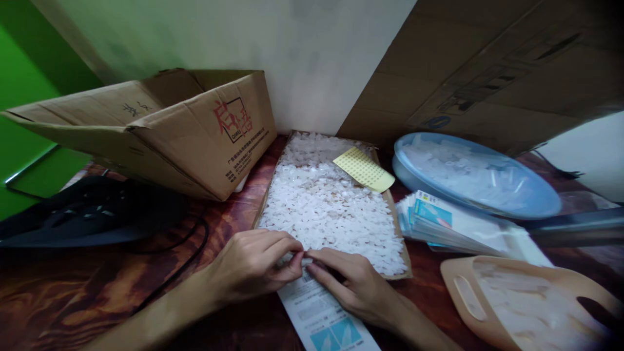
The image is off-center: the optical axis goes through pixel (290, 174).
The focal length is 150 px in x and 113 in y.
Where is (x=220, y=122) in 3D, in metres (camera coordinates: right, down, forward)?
(-0.105, -0.104, 0.229)

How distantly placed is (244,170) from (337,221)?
0.784ft

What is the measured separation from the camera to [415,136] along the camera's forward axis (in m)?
0.454

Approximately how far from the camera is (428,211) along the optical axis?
0.955 feet

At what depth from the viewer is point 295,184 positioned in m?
0.354

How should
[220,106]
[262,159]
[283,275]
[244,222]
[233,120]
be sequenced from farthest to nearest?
[262,159], [244,222], [233,120], [220,106], [283,275]

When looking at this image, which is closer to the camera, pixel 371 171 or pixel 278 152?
pixel 371 171

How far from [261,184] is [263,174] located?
0.039 meters

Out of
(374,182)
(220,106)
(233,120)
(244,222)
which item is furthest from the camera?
(374,182)

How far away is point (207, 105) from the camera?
19.8cm

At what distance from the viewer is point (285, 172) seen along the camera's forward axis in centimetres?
38.1

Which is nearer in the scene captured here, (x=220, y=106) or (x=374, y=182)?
(x=220, y=106)

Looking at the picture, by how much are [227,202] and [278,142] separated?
312 mm

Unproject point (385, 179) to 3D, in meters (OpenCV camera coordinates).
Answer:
(0.246, 0.018, 0.388)

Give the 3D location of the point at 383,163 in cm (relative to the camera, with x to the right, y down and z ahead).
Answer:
(34.8, -5.4, 56.5)

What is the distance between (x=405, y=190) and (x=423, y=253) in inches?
8.00

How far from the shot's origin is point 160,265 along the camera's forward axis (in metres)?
0.236

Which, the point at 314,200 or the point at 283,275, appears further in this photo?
the point at 314,200

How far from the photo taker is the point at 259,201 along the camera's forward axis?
0.337 metres

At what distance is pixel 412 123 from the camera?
466mm

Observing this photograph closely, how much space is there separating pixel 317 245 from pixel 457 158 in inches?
19.97

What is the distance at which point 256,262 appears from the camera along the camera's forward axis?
158 millimetres

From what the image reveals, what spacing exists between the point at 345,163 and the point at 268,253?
1.033 ft
